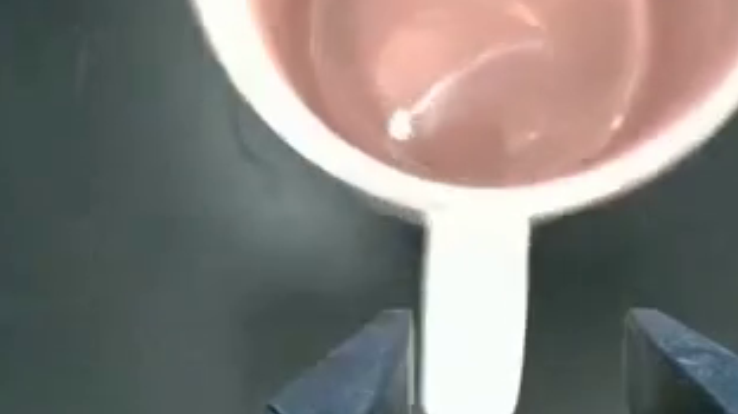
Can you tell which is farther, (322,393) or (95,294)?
(95,294)

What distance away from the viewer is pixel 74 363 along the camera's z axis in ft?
0.680

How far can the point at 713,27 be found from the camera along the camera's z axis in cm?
12.5

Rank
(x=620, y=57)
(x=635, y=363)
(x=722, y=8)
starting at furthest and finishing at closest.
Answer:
(x=620, y=57) > (x=722, y=8) > (x=635, y=363)

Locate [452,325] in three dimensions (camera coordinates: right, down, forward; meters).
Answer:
(0.013, 0.018, 0.118)

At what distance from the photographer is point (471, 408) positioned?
11.9 centimetres

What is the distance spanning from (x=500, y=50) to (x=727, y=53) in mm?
61

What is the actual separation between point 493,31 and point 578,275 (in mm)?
68

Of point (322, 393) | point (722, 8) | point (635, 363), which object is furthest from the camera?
point (722, 8)

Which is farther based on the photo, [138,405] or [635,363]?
[138,405]

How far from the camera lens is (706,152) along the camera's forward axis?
0.192m

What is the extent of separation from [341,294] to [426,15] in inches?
2.95

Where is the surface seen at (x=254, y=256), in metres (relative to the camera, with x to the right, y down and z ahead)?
(-0.029, 0.013, 0.203)

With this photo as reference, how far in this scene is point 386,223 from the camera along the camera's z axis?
0.657ft

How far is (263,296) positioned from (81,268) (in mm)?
48

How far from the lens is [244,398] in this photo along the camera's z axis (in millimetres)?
202

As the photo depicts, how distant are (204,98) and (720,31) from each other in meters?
0.131

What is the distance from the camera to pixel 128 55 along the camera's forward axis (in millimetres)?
209

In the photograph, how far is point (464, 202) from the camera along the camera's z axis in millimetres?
107

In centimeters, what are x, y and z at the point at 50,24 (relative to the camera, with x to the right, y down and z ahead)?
(-8.1, -4.7, 21.1)

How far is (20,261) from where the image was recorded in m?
0.210

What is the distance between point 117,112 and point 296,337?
0.075 meters
